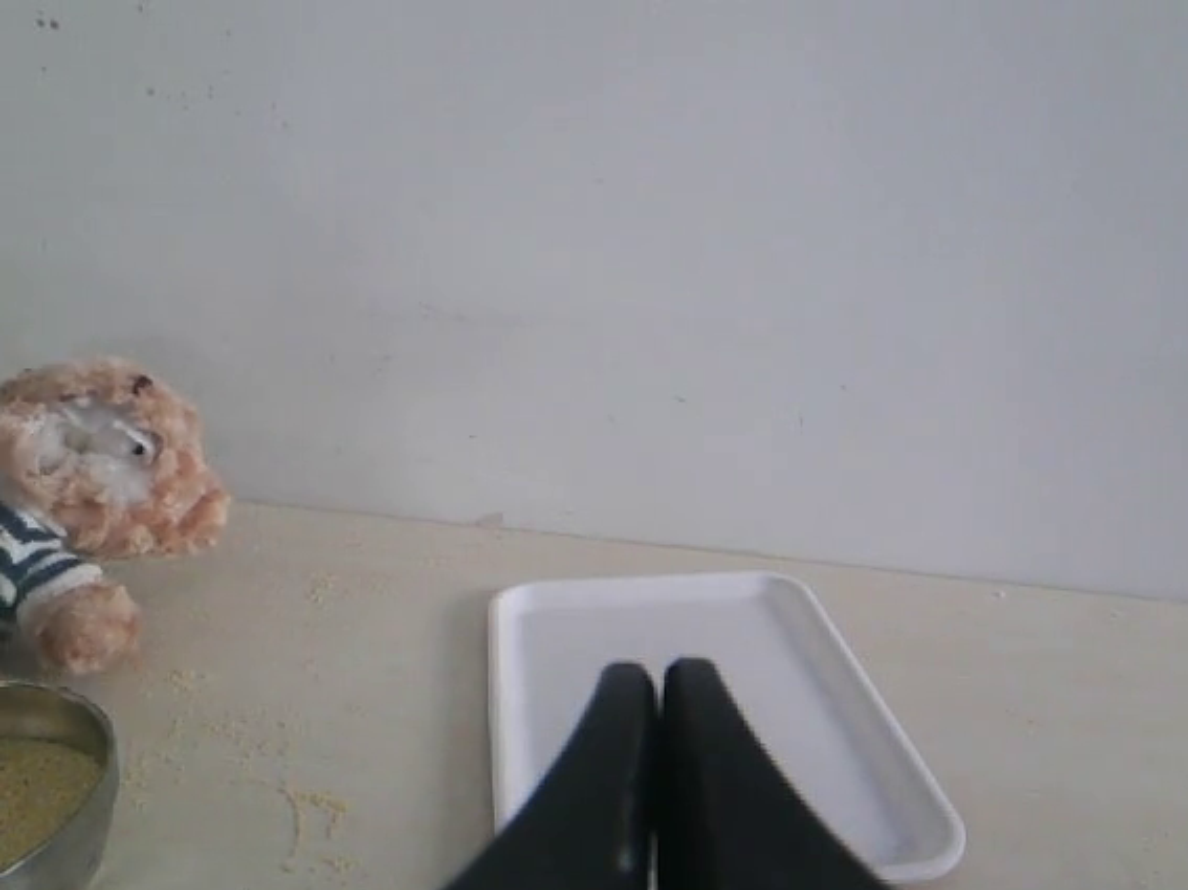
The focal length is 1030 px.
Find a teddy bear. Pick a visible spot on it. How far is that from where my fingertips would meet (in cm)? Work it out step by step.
Where the fingertips would meet: pixel (660, 733), depth ~ 12.0 cm
Teddy bear: pixel (110, 480), depth ~ 53.7 cm
Forward = object depth - fingertip depth = 53.7 - 12.0 = 41.7 cm
Right of the fingertips ~ -28.6 cm
Down from the fingertips ~ -2.1 cm
Straight-line distance = sqrt(forward**2 + right**2 + down**2) = sqrt(41.7**2 + (-28.6)**2 + (-2.1)**2) = 50.6 cm
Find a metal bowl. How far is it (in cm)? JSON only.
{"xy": [38, 888], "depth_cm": 33.7}
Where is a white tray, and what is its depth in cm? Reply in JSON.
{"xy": [811, 706], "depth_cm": 54.2}
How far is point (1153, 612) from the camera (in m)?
0.660
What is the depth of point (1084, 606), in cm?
66.4
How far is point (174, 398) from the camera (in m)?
0.576
